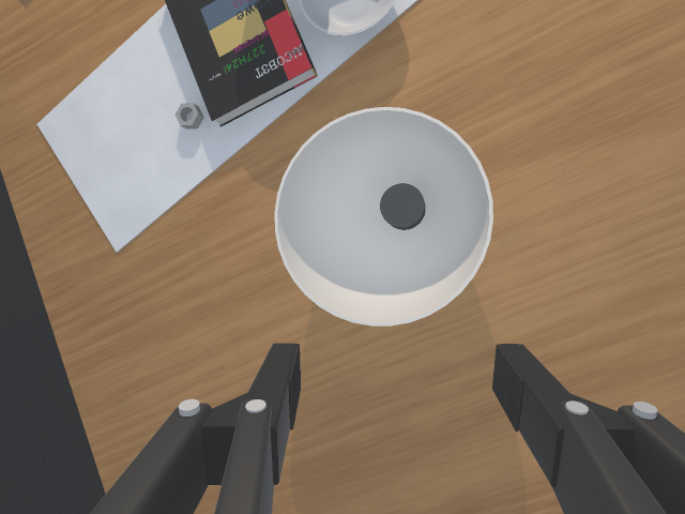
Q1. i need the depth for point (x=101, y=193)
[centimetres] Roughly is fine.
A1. 56 cm

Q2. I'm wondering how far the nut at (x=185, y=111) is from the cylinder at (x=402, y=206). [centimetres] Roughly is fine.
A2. 28 cm

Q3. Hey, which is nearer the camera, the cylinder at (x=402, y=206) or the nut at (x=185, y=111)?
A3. The cylinder

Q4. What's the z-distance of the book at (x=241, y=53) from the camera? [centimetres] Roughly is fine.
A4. 50 cm

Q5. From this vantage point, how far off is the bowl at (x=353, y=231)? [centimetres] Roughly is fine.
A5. 49 cm

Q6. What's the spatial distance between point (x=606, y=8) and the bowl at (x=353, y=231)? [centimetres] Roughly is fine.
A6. 33 cm

